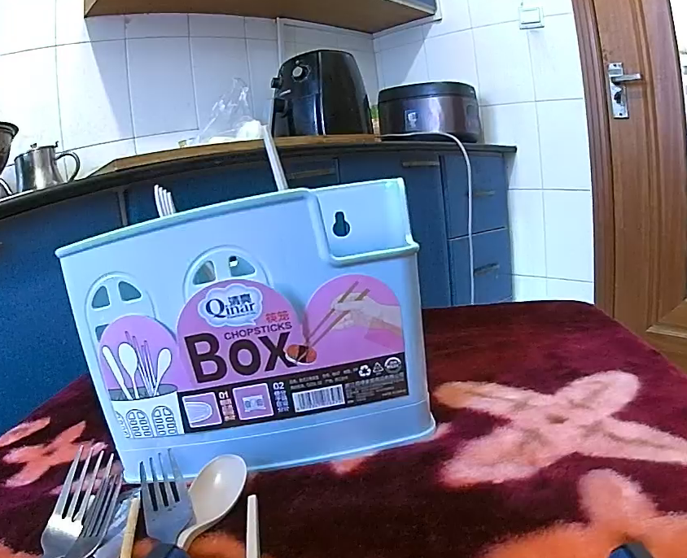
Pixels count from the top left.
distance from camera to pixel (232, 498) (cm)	21.0
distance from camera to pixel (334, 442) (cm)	25.6
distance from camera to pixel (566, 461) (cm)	20.5
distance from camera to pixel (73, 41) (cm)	106.6
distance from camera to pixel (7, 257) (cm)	58.9
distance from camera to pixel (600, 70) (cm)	129.7
